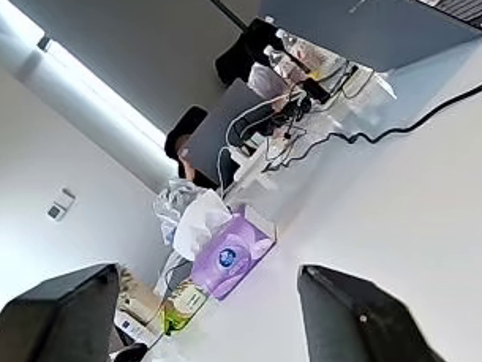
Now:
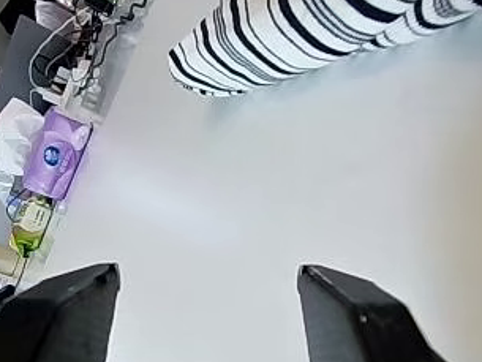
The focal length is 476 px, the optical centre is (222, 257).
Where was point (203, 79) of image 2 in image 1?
out of view
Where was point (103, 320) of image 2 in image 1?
on the gripper
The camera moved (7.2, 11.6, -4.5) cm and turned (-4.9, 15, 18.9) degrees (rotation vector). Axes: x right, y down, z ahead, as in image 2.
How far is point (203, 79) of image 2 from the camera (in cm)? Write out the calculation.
In image 1: out of view, so can't triangulate
Depth ≈ 25.7 cm
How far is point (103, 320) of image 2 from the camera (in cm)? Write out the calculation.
In image 1: it moves with the camera, so can't triangulate
Depth ≈ 9.2 cm
